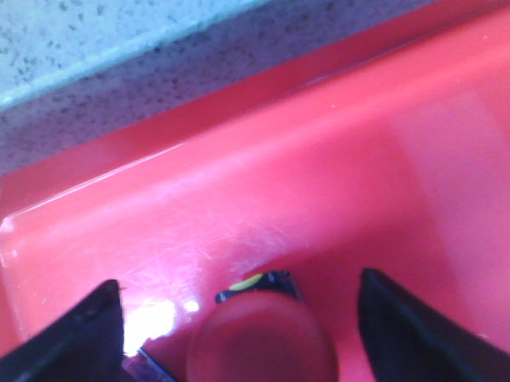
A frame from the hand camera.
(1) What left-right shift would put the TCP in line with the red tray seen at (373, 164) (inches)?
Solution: Right: 2 inches.
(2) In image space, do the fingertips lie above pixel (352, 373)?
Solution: Yes.
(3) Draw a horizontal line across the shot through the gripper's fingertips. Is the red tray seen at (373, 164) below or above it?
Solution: Above.
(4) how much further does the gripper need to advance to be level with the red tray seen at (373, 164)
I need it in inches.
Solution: 3 inches.
